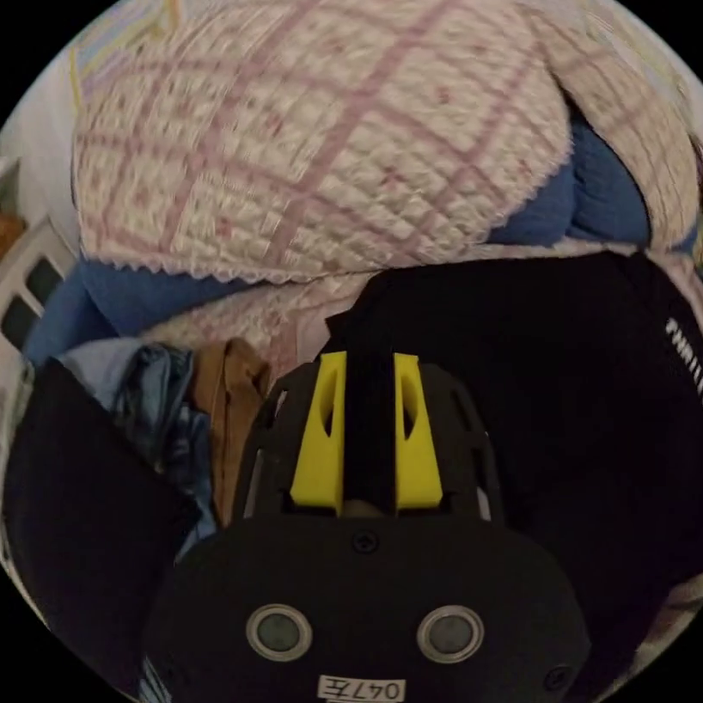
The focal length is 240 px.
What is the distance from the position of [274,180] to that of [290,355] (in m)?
0.309

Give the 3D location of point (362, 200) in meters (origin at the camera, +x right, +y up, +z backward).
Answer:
(0.015, 0.264, -0.377)

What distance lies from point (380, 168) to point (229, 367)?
427 millimetres

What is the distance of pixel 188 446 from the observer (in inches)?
11.95

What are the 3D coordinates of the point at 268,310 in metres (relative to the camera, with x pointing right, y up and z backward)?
(-0.182, 0.089, -0.509)

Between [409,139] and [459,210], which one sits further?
[459,210]

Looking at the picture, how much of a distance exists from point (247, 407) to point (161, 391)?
13.9 cm

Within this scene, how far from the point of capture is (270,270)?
45.4cm

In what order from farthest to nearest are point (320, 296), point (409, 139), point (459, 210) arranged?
point (320, 296)
point (459, 210)
point (409, 139)

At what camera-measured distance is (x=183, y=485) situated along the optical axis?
0.872 ft

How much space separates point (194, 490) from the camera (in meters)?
0.275

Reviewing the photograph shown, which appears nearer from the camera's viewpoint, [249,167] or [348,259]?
[249,167]

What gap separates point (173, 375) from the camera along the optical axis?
0.297 metres

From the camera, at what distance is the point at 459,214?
0.396 metres

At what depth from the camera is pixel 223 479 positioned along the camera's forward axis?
0.313 meters

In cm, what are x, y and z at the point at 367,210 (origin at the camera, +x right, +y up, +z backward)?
(2.5, 25.1, -39.0)

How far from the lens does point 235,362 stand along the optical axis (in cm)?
39.3

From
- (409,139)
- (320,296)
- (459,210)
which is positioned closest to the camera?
(409,139)

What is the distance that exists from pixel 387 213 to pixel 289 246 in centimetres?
19.0

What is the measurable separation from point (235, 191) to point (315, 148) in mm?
157

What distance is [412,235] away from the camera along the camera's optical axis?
1.403 ft

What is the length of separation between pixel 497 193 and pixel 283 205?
0.409 meters
